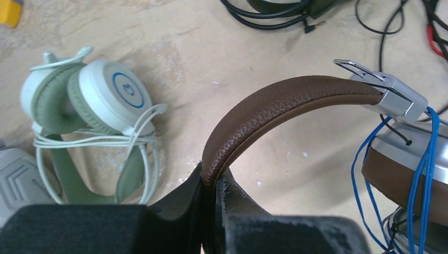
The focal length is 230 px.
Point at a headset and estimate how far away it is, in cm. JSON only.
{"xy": [78, 94], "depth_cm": 24.2}
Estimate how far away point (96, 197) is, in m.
0.336
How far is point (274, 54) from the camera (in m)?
0.310
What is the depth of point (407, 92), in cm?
10.7
